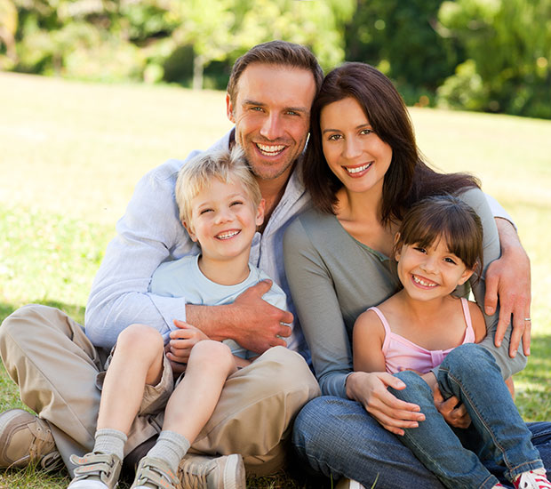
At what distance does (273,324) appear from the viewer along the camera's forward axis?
3.05 metres

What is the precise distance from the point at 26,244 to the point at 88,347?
133 inches

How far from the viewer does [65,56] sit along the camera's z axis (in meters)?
35.4

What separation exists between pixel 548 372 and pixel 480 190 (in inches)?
89.3

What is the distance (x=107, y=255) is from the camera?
10.3ft

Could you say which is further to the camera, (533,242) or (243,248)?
(533,242)

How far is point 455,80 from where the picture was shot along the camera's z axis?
3181 centimetres

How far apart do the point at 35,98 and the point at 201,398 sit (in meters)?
19.3

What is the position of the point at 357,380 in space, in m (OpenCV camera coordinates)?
(0.32, 0.53, 2.77)

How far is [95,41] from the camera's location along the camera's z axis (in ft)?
117

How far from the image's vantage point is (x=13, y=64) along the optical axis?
3528cm

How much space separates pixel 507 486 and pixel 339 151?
1490 millimetres

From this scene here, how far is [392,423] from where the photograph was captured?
2576mm

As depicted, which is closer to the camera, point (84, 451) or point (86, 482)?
point (86, 482)

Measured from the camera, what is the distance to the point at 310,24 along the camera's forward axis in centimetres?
3347

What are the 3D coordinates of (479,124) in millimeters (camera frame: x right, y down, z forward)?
(6685, -3947, 23422)

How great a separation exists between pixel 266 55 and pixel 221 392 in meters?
1.59

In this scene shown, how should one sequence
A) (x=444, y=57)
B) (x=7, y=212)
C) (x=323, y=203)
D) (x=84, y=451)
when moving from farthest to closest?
(x=444, y=57) → (x=7, y=212) → (x=323, y=203) → (x=84, y=451)

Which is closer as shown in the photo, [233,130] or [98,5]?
[233,130]

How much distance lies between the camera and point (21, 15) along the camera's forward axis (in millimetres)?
35281

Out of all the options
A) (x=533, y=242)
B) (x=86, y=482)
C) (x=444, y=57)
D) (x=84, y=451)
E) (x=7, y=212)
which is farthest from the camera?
(x=444, y=57)

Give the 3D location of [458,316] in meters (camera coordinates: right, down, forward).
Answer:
(0.79, 0.31, 3.08)

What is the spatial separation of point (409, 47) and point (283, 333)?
1381 inches
